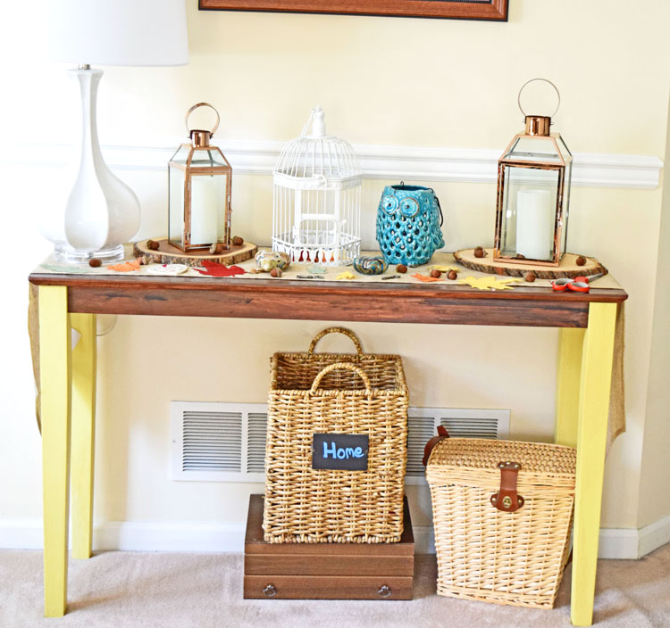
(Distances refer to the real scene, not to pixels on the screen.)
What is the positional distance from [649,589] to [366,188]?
1.23m

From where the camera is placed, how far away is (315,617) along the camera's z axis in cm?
209

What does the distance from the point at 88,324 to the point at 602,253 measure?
51.2 inches

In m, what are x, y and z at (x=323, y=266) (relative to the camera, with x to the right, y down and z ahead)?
(-0.03, -0.11, 2.06)

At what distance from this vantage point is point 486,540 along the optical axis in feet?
7.04

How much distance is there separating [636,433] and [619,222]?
57 centimetres

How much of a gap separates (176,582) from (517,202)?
124cm

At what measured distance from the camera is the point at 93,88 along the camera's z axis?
1.98 metres

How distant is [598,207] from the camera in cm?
226

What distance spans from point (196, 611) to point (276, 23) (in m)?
1.41

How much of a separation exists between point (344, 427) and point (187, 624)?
1.88ft

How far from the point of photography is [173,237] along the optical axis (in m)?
2.16

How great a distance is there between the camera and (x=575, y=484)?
81.2 inches

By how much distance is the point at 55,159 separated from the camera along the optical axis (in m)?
2.21

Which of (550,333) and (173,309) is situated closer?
(173,309)

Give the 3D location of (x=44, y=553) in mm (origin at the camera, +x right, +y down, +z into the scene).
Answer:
(-671, 553, 2076)

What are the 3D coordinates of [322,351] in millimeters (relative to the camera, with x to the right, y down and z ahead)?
(-34, 99, 2340)

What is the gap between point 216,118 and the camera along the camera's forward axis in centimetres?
223

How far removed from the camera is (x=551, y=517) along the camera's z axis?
211 cm

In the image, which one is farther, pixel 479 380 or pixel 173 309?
pixel 479 380
